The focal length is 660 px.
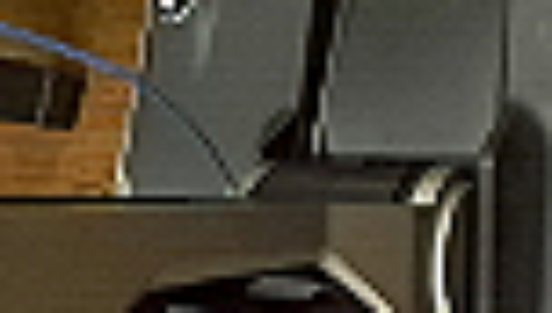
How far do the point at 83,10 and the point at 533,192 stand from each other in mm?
890

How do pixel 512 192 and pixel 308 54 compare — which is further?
pixel 308 54

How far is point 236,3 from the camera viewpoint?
2.202ft

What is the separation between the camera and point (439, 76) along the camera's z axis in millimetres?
551

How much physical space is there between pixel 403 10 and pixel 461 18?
0.062 m

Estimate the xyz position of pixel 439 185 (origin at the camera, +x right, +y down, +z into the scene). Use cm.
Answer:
(10.6, 1.9, 41.5)

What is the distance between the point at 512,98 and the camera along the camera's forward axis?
47.0 centimetres

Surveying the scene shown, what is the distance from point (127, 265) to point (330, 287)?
0.186 m

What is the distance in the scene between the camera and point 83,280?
22.7 centimetres

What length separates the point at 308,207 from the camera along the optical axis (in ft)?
1.132

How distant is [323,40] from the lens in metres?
0.620

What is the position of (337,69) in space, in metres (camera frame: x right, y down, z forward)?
(0.060, -0.084, 0.623)

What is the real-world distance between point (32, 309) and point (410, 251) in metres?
0.241

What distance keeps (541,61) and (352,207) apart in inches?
8.01

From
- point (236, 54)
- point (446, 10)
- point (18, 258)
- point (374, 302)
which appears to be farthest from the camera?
point (236, 54)

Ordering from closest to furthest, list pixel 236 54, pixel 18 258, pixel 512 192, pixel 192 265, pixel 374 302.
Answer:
pixel 18 258 < pixel 192 265 < pixel 374 302 < pixel 512 192 < pixel 236 54

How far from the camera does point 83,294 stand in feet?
0.744

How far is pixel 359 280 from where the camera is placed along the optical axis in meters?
0.370

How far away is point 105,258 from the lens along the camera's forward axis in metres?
0.234

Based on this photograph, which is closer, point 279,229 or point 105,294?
point 105,294

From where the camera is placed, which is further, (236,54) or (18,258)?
(236,54)

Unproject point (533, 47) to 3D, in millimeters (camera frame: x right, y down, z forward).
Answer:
(192, -81, 466)

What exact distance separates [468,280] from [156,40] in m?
0.449
